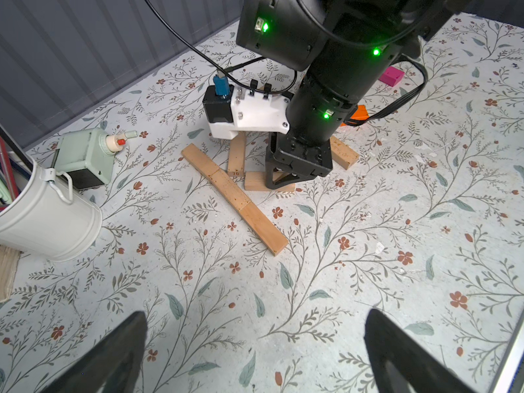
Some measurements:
Looking down the gripper's axis, the fingertips are behind the short plank near x=255, y=177 by 0.25m.
